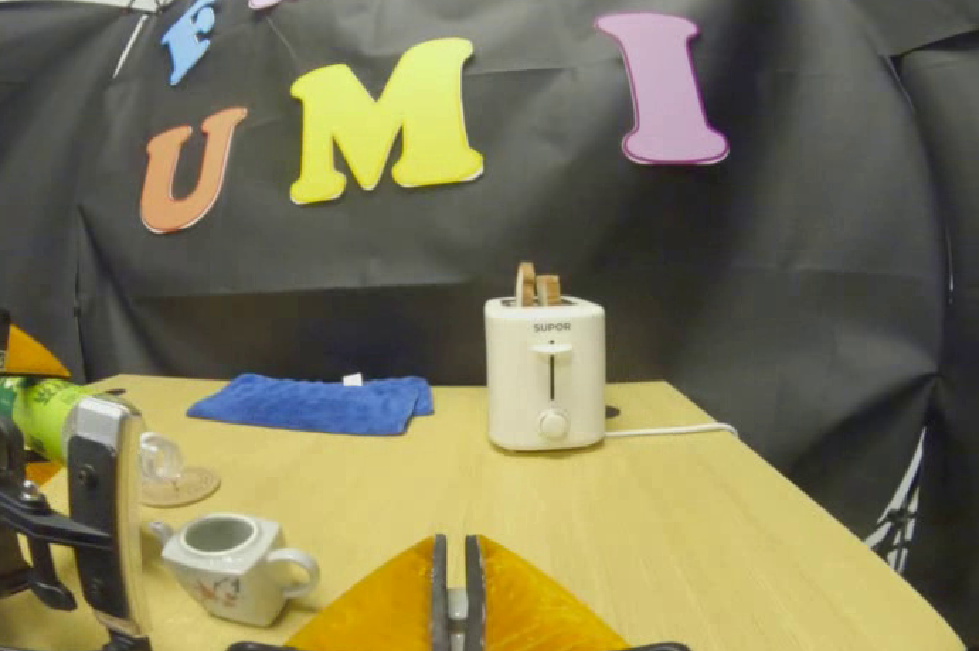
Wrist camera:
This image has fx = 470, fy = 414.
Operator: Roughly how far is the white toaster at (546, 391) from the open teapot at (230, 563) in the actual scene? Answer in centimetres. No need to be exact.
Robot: Roughly 34 centimetres.
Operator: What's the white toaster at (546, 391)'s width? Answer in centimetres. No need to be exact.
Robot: I'd estimate 12 centimetres.
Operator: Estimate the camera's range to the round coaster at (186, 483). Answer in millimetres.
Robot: That's 393 millimetres.
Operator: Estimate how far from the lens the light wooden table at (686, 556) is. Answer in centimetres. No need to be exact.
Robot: 26 centimetres, roughly.
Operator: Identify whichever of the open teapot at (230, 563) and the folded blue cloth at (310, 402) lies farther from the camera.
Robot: Probably the folded blue cloth.
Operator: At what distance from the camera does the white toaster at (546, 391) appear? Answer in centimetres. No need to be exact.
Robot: The depth is 46 centimetres.
